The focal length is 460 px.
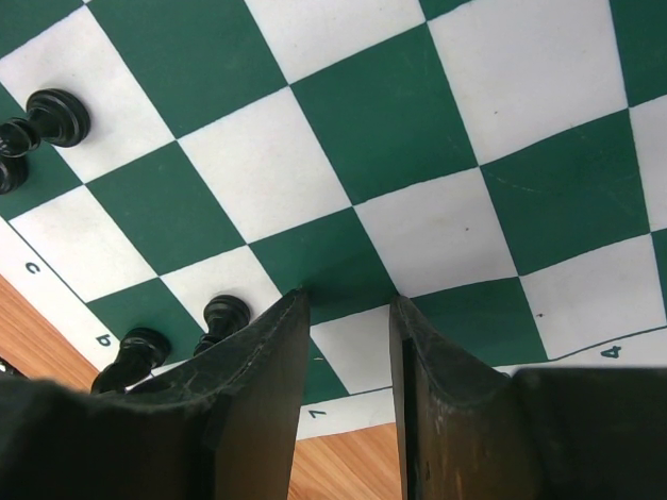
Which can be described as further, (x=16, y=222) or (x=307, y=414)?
(x=307, y=414)

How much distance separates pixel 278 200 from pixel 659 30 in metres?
0.102

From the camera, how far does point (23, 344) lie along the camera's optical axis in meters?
0.197

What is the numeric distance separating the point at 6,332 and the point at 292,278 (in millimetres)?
129

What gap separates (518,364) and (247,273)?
0.319ft

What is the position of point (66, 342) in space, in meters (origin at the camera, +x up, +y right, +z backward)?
(-0.037, -0.107, -0.191)

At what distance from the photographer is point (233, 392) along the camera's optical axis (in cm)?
7.3

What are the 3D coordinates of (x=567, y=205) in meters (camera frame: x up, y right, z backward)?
(0.012, 0.063, -0.119)

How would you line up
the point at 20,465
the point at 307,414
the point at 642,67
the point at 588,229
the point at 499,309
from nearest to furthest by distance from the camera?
the point at 20,465 < the point at 642,67 < the point at 588,229 < the point at 499,309 < the point at 307,414

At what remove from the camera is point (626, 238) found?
121 mm

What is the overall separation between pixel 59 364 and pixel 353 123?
0.548ft

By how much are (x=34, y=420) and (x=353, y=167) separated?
0.329 ft

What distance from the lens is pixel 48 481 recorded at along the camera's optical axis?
3.7cm

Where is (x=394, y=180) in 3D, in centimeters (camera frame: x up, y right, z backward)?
(1.9, 1.7, -12.4)

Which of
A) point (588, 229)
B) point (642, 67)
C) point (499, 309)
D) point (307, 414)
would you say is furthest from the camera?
point (307, 414)

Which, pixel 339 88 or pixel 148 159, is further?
pixel 148 159

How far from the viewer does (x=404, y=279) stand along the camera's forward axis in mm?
142

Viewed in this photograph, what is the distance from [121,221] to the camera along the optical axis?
15.0 cm

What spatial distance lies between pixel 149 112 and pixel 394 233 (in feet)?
0.248

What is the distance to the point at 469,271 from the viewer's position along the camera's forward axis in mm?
136

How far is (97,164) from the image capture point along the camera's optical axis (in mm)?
139

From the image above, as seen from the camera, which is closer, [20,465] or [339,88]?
[20,465]

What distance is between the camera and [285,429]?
114 millimetres
